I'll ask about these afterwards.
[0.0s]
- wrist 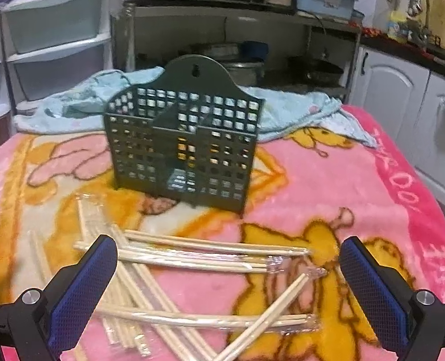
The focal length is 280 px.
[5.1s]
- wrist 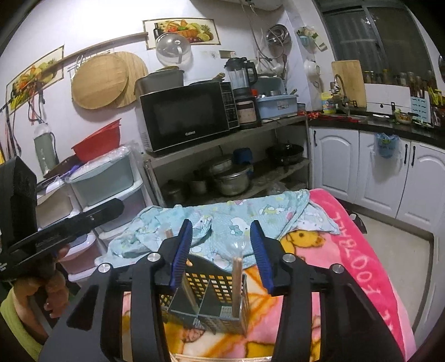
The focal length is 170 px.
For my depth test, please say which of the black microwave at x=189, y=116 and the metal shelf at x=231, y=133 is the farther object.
The metal shelf

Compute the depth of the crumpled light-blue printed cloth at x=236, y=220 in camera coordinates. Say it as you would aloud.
Forty-nine centimetres

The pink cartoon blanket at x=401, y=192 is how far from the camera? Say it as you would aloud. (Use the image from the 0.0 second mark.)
Thirty-seven centimetres

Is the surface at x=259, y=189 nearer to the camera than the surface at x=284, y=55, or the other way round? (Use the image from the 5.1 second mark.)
The surface at x=259, y=189

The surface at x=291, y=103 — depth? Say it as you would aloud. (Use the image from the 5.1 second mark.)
One hundred nine centimetres

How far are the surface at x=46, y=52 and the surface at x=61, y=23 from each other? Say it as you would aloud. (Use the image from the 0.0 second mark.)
Ten centimetres

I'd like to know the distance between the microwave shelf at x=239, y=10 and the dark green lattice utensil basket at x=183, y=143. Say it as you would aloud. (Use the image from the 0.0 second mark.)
Seventy-five centimetres

